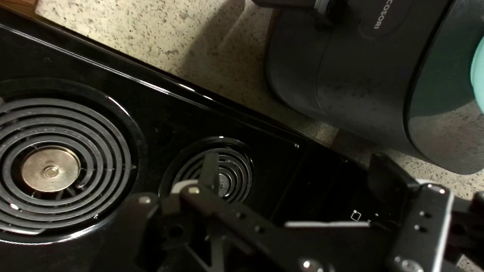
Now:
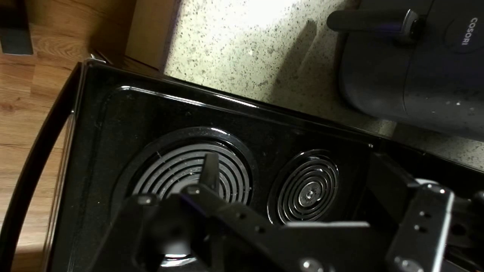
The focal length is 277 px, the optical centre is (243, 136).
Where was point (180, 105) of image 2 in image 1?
[36, 46]
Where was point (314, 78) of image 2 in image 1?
[239, 59]
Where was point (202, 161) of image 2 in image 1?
[61, 120]
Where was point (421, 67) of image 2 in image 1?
[335, 53]
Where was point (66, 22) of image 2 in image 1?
out of view
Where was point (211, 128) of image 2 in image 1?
[81, 85]
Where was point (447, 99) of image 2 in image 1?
[354, 91]
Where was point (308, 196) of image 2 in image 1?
hidden
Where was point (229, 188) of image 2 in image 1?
[102, 161]
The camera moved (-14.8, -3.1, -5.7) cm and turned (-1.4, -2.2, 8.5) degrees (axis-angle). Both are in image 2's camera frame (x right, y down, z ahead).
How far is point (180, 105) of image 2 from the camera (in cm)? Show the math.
In image 1: (36, 46)
Lens distortion: small
Without the rotation = (36, 46) rotated by (1.4, 2.2, -8.5) degrees = (40, 71)
Parallax in x = 40 - 180 = -140 px
Pixels from centre = 40 - 243 = -203 px
Depth = (focal length * move right - pixels from centre * move ahead) / parallax = (277 * (-14.8) - (-203) * (-5.7)) / (-140) = (-4099.6 - 1157.1) / (-140) = -5256.7 / (-140) = 37.5 cm
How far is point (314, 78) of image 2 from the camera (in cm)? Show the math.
In image 1: (239, 59)
Lens distortion: small
Without the rotation = (239, 59) rotated by (1.4, 2.2, -8.5) degrees = (238, 52)
Parallax in x = 238 - 314 = -76 px
Pixels from centre = 238 - 243 = -5 px
Depth = (focal length * move right - pixels from centre * move ahead) / parallax = (277 * (-14.8) - (-5) * (-5.7)) / (-76) = (-4099.6 - 28.5) / (-76) = -4128.1 / (-76) = 54.3 cm
